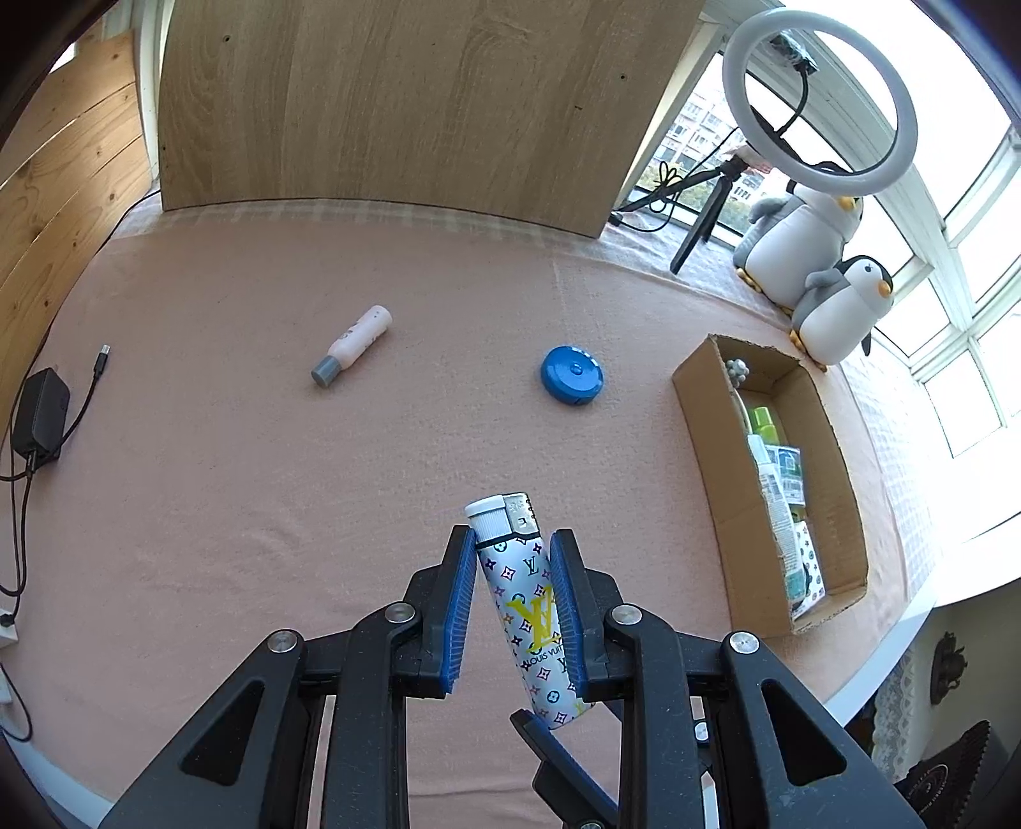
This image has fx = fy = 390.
In terms of distance to the camera, which is greater: the grey cap or the open cardboard box? Reply in plain English.
It would be the open cardboard box.

How wide must the gripper open to fit around the blue round case? Reply in plain English.
roughly 5.1 cm

In terms of distance to the camera, which is greater: the white lighter or the blue round case? Reply in plain English.
The blue round case sits farther back.

